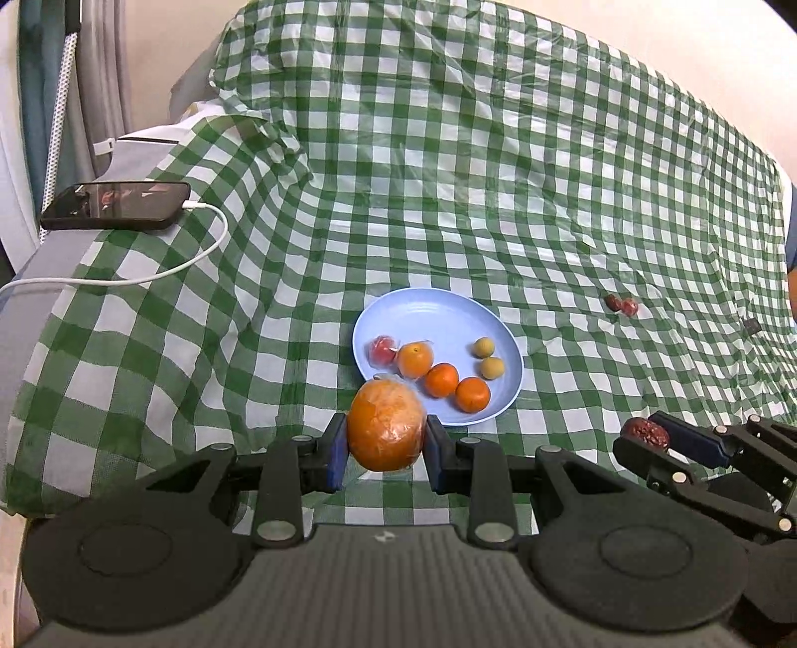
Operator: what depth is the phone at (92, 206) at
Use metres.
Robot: 0.260 metres
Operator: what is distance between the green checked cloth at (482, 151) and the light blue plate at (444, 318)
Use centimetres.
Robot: 37.4 centimetres
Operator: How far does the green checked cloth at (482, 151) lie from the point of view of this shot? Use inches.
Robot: 24.7 inches
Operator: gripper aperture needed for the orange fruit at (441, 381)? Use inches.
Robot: 1.5 inches
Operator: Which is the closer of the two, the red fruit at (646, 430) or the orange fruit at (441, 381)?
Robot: The red fruit
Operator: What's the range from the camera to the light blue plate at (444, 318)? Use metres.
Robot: 0.473 metres
